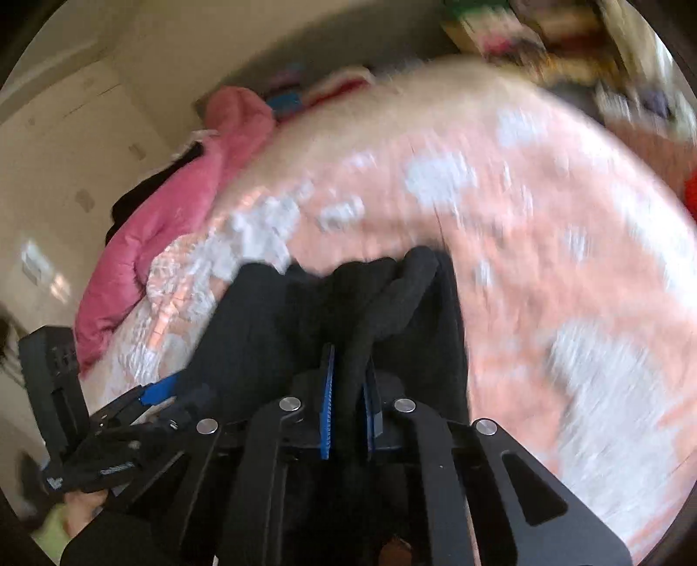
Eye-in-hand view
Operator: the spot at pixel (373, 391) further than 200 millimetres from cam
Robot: no
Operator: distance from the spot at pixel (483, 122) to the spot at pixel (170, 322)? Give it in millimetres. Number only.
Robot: 657
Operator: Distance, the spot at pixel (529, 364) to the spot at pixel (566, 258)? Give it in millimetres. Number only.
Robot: 97
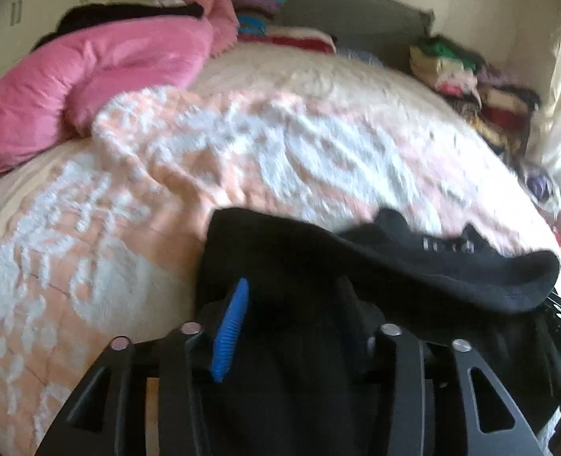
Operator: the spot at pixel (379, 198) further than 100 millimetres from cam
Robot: yes
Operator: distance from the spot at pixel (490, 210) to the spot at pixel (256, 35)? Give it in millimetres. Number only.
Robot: 1520
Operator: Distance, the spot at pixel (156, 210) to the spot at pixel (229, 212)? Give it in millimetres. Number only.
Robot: 73
